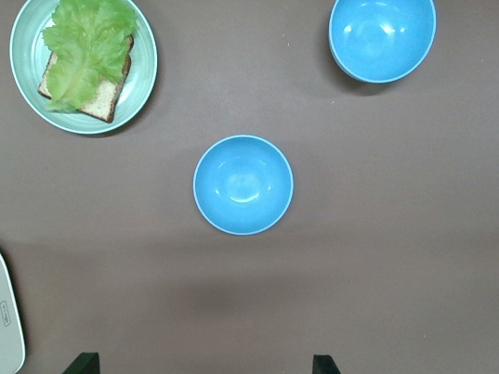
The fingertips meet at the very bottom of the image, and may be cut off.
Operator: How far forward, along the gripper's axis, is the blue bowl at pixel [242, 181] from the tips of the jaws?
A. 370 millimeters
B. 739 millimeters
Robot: A. 370 millimeters
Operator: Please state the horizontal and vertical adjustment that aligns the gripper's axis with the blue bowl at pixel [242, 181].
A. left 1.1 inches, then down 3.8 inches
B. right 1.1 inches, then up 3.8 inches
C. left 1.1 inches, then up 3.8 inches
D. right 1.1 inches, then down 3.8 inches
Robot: B. right 1.1 inches, then up 3.8 inches
